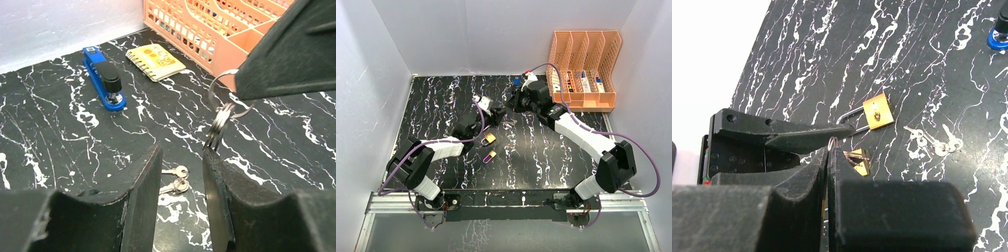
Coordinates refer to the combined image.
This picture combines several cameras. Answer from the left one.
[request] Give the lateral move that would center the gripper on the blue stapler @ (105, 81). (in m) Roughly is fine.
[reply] 0.12 meters left
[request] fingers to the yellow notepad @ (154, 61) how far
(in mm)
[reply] 359 millimeters
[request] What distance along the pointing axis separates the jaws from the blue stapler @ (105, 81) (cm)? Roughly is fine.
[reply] 19 centimeters
